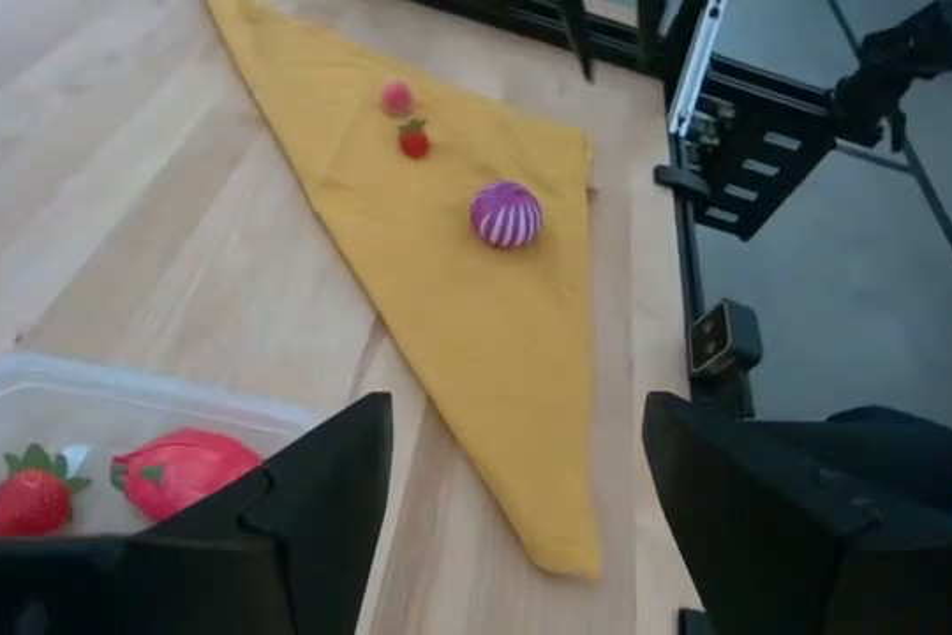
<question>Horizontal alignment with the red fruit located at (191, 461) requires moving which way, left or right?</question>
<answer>left</answer>
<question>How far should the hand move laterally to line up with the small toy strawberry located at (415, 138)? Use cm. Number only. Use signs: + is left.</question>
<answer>5.9</answer>
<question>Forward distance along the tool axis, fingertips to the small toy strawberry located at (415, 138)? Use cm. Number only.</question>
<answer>41.0</answer>
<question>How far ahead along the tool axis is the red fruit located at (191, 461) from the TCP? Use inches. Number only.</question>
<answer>4.9</answer>
